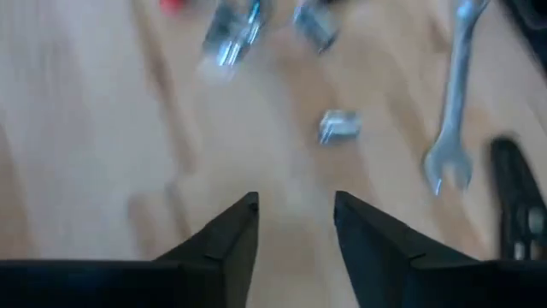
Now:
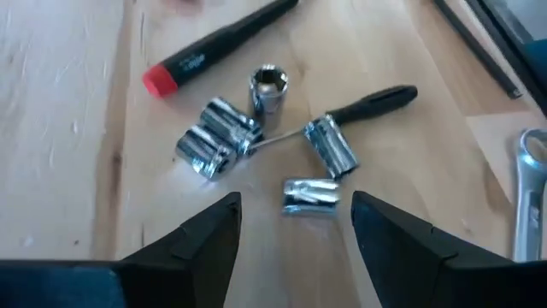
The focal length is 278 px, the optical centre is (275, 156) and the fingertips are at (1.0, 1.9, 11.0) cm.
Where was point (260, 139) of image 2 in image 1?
[262, 28]
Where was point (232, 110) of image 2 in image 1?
[235, 11]
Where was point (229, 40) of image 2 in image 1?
out of view
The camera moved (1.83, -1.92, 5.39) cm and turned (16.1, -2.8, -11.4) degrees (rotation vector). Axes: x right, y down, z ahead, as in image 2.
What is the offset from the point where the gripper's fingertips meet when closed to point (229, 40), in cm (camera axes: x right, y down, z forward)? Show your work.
Match in image 1: out of view, so can't triangulate
Depth ≈ 14.6 cm
Right of the camera = (x − centre x) × depth ÷ focal length = (229 − 275) × 14.6 ÷ 278 = -2.4 cm
Down from the camera = (y − centre y) × depth ÷ focal length = (40 − 156) × 14.6 ÷ 278 = -6.1 cm
From the fingertips = (right, down, depth) − fingertips = (-2.4, -6.1, 14.6) − (1.0, 1.9, 11.0) = (-3.4, -8.0, 3.6) cm
Would closing now pinch that exact spot? no
